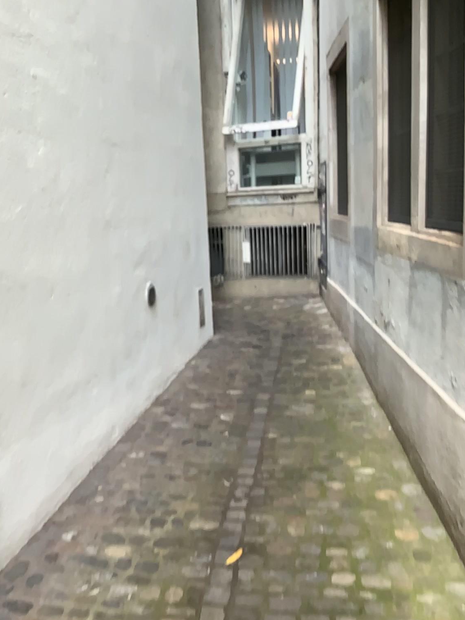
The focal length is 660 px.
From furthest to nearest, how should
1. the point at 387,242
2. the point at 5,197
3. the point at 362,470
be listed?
the point at 387,242, the point at 362,470, the point at 5,197

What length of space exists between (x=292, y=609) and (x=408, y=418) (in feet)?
4.14

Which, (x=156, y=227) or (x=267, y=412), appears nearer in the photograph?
(x=267, y=412)

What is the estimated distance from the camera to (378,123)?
12.9ft

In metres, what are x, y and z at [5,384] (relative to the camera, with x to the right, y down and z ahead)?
(-0.91, 0.30, 2.63)

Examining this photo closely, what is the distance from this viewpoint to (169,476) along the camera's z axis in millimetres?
3247

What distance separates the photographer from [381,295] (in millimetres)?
3907

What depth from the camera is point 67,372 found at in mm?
3142

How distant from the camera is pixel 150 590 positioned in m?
2.41

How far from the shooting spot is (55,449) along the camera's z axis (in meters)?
3.02

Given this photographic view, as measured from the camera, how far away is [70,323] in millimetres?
3174

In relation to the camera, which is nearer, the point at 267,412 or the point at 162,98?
the point at 267,412

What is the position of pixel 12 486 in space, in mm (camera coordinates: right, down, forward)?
(-893, 714, 2665)

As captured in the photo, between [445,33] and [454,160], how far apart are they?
555 millimetres

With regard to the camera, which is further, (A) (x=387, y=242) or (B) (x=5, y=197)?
(A) (x=387, y=242)

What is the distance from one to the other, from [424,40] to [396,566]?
2198 millimetres

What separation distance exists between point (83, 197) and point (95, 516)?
153 cm

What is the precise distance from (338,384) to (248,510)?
1645mm

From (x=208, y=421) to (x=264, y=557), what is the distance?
138cm

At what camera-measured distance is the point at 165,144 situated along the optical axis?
15.2ft

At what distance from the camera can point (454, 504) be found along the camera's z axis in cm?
248

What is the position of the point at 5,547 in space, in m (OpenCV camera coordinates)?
(-0.90, 0.94, 2.60)

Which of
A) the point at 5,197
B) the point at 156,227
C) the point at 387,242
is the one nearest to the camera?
the point at 5,197
